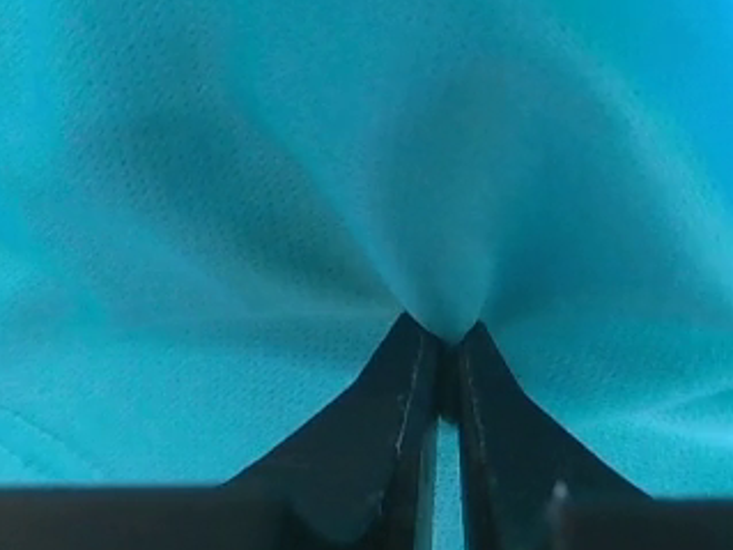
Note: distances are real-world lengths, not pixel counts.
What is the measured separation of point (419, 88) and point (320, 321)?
43 mm

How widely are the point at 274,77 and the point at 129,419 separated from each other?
0.079 m

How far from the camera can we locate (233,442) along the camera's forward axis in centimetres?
16.9

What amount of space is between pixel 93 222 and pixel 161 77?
28 millimetres

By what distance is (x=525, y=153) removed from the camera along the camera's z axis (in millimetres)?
121

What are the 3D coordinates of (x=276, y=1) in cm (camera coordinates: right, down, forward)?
(-1.1, -3.5, 11.6)

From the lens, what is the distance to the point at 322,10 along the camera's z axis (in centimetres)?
11.6

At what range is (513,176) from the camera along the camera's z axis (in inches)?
4.88

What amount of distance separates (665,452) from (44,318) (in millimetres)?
108

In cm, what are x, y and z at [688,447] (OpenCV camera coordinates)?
(5.4, 2.9, 14.9)

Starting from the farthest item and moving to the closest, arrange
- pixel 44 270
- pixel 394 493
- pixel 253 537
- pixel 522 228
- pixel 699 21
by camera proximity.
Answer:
pixel 44 270
pixel 522 228
pixel 699 21
pixel 394 493
pixel 253 537

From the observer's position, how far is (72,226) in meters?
0.142

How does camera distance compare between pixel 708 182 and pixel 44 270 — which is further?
pixel 44 270

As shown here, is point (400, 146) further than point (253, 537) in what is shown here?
Yes

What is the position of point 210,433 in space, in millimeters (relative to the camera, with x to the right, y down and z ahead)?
(-28, 29, 169)

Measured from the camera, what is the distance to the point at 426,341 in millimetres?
127

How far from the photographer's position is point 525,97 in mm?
117

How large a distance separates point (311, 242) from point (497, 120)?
0.111 ft

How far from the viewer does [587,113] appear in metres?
0.115

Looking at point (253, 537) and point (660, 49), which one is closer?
point (253, 537)

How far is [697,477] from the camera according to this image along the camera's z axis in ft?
0.513

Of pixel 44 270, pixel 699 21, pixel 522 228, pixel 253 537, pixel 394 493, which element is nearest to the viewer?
pixel 253 537

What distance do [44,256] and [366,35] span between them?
2.62 inches
